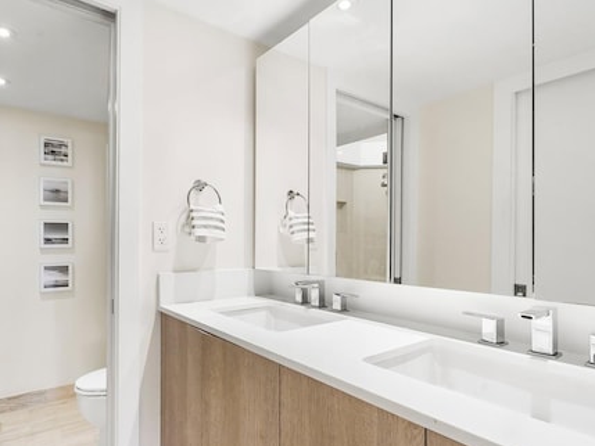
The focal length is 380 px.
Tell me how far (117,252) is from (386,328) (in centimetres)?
105

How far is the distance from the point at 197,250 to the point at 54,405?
198 centimetres

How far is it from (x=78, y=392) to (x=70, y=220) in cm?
145

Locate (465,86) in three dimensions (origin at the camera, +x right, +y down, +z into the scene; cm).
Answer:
(51, -42, 128)

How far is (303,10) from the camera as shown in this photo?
1.75 meters

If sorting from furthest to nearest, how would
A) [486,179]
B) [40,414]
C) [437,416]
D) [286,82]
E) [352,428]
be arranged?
[40,414], [286,82], [486,179], [352,428], [437,416]

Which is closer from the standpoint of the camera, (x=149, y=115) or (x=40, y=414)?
(x=149, y=115)

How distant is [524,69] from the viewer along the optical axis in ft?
3.74

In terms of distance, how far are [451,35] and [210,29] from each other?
1.06 meters

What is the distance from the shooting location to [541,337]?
0.99 meters

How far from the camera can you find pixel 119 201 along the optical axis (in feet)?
4.81

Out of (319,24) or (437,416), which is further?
(319,24)

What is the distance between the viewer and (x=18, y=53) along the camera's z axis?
188cm

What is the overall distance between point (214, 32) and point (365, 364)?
5.41 feet

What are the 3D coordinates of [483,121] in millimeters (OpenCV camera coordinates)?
(547, -299, 1236)

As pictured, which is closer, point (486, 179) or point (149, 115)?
point (486, 179)

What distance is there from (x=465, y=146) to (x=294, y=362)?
0.87 meters

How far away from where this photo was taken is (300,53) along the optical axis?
179 centimetres

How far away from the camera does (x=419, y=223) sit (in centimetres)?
138

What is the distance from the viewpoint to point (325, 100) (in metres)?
1.73

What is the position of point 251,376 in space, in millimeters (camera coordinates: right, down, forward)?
(-126, 414, 985)

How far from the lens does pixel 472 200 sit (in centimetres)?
125

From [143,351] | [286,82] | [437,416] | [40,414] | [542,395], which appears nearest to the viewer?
[437,416]
